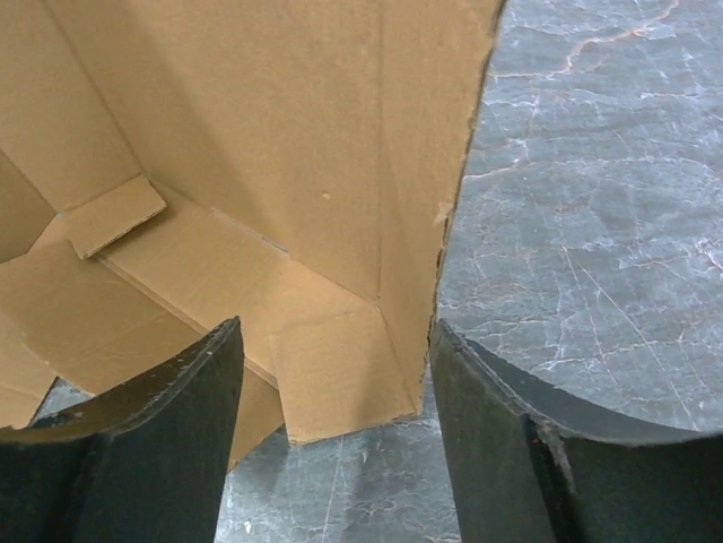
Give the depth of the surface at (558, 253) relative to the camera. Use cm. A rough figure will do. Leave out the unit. 26
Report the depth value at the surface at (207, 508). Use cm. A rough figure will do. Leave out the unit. 11
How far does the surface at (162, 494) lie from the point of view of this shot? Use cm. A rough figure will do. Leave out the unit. 8
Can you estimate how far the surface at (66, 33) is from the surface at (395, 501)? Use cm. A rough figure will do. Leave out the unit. 26
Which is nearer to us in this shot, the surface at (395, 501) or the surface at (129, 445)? surface at (129, 445)
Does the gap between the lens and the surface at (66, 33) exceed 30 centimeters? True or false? false
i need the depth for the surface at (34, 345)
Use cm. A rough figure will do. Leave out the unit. 23
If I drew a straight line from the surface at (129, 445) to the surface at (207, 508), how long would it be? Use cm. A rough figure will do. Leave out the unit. 5
